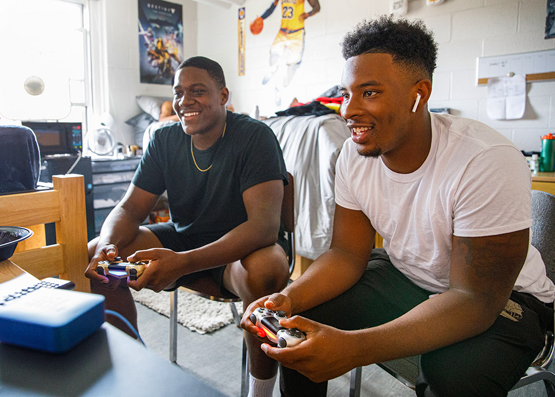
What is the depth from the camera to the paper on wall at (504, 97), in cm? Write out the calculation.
Opposite edges: (506, 75), (506, 119)
Actual size across the line of sight ≈ 28.8 cm
Size in the image = 119 − 75 = 44 px
Focal length ≈ 420 px
Depth = focal length × actual size ÷ size in the image = 420 × 28.8 ÷ 44 = 274.9 cm
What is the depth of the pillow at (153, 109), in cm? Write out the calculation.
Opposite edges: (135, 99), (170, 99)
Actual size across the line of sight ≈ 34.3 cm
Size in the image = 170 − 135 = 35 px
Depth = focal length × actual size ÷ size in the image = 420 × 34.3 ÷ 35 = 411.6 cm
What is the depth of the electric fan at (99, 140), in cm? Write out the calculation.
Opposite edges: (101, 125), (101, 155)
Actual size across the line of sight ≈ 24.7 cm
Size in the image = 155 − 125 = 30 px
Depth = focal length × actual size ÷ size in the image = 420 × 24.7 ÷ 30 = 345.8 cm
